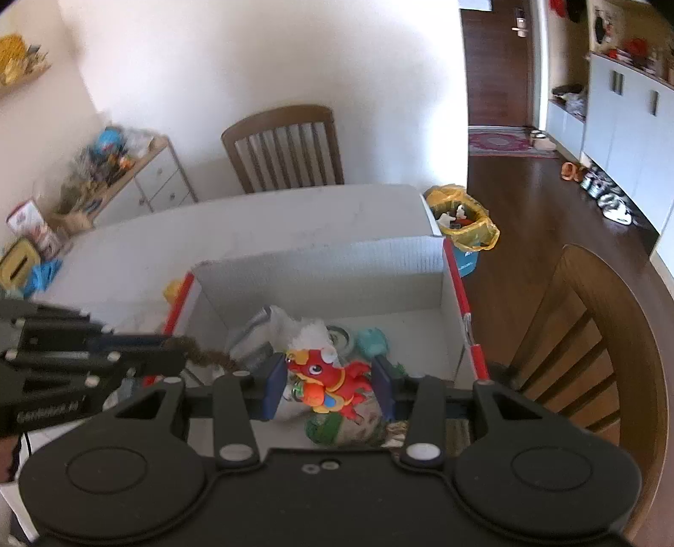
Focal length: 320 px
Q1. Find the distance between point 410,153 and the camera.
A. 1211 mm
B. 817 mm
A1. A.

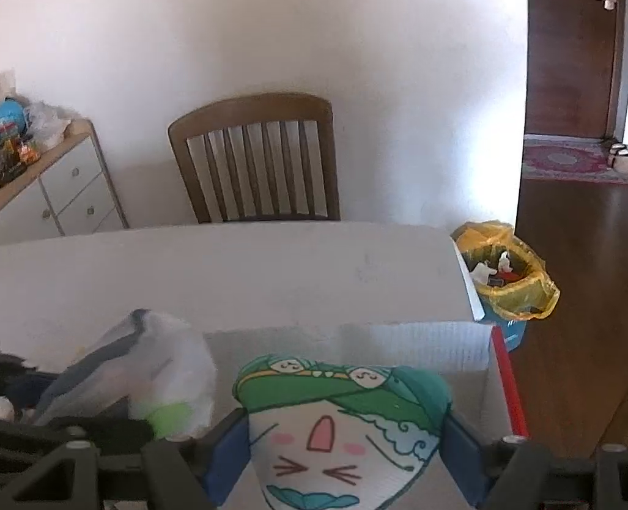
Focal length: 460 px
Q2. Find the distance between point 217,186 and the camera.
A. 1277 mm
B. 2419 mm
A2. A.

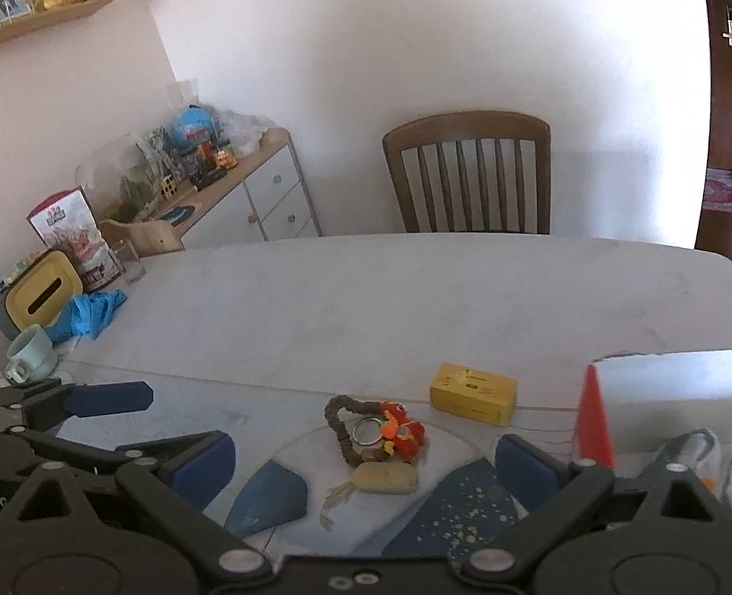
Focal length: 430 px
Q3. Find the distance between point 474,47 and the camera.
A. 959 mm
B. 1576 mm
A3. A.

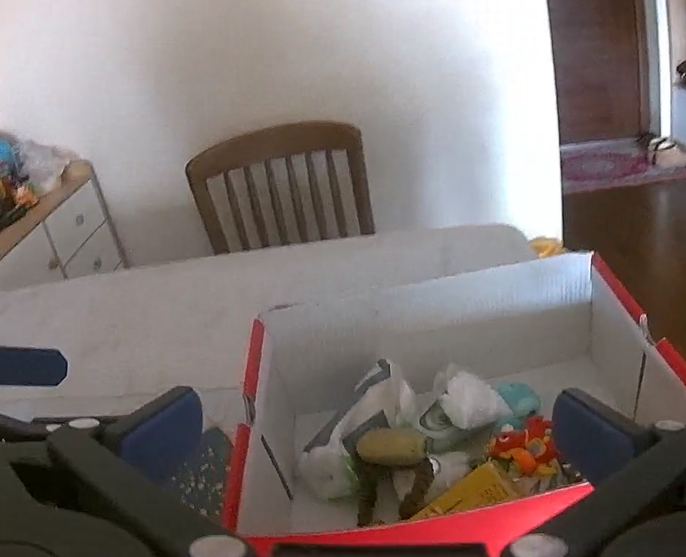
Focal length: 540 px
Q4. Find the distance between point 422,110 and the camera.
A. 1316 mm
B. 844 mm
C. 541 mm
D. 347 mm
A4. A.

